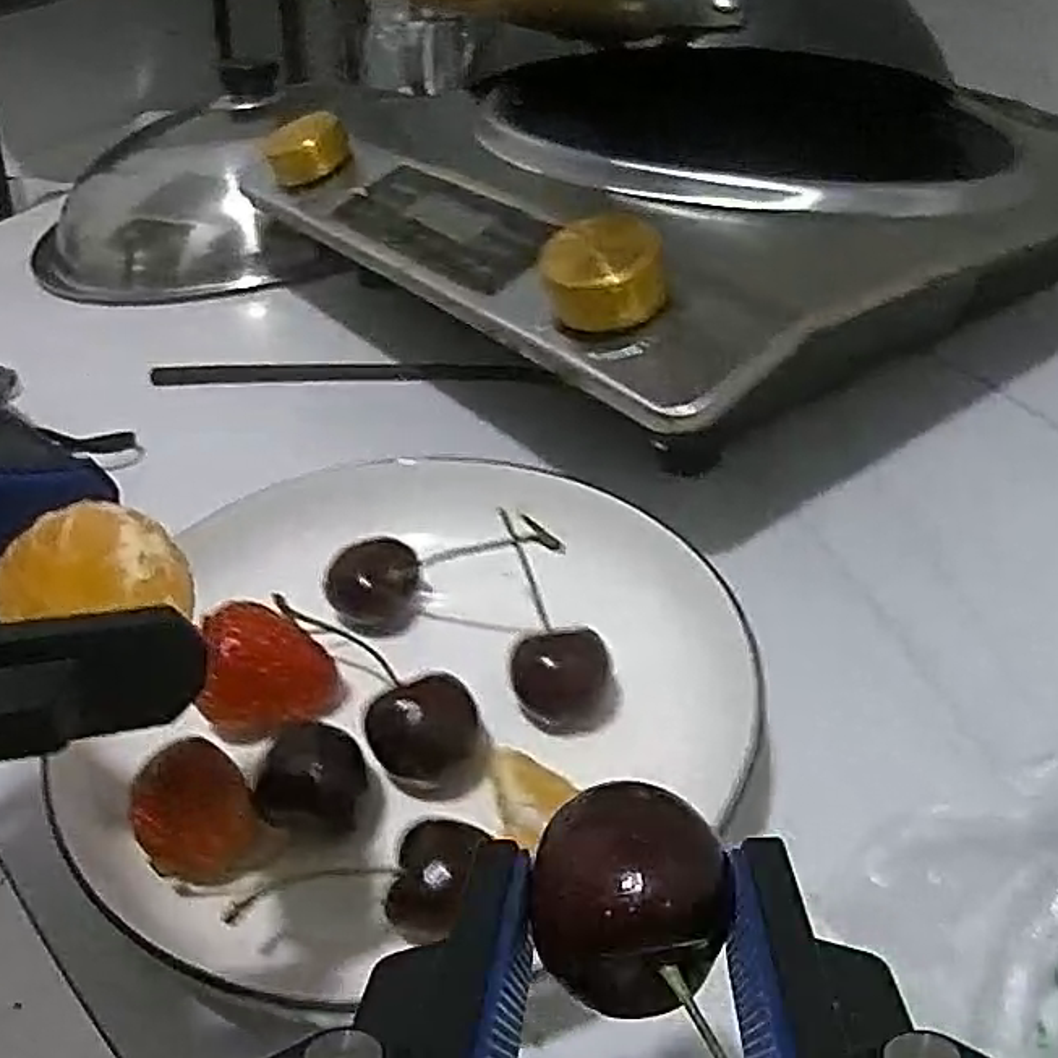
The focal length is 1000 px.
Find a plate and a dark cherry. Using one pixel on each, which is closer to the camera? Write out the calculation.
Plate: pixel (689, 710), depth ≈ 25.4 cm
Dark cherry: pixel (626, 901), depth ≈ 10.7 cm
Depths: 10.7 < 25.4
Answer: dark cherry
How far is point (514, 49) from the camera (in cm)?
47.9
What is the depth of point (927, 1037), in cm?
7.9
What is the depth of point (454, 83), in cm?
67.2
